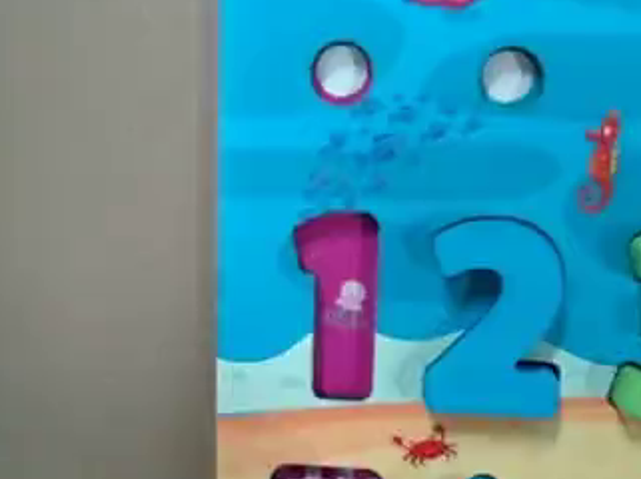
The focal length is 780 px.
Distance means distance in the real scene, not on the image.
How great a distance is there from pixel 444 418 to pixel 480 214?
0.042 meters

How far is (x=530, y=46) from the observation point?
153mm

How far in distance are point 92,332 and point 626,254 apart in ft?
0.369

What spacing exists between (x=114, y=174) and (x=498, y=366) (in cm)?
8.9

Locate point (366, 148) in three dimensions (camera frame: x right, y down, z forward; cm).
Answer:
(0.9, -1.8, 15.7)

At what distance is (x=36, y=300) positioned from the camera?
171 millimetres

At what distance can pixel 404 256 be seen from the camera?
157 millimetres

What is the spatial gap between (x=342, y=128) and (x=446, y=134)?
2.1cm

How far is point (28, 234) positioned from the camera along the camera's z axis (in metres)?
0.170

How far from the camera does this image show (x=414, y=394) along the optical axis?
157mm

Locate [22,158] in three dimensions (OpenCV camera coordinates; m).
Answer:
(-0.062, -0.016, 0.170)

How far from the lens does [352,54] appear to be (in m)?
0.159

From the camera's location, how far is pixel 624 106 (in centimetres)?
15.1

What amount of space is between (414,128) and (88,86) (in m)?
0.068

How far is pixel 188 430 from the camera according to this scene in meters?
0.167

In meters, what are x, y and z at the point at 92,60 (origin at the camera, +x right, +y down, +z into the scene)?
(-0.046, -0.036, 0.167)

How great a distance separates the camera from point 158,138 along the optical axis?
0.545ft
